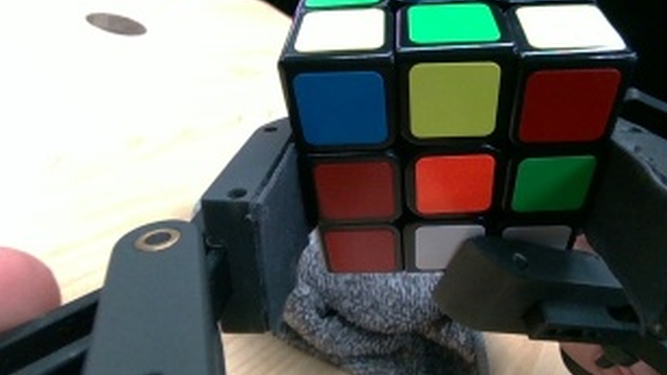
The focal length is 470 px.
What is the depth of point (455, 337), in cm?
21.2
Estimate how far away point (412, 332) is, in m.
0.21
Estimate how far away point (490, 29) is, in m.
0.08
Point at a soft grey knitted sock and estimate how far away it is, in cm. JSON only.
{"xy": [364, 319], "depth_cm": 20.3}
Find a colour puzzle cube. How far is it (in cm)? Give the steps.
Location: (458, 63)
Endpoints: (288, 111), (619, 100)
Span in pixels = √((619 - 288)² + (111 - 100)²) = 331 px
Real span ≈ 5.8 cm
Distance from the camera = focal length · real span / span in pixels = 470 · 5.8 / 331 = 8.2 cm
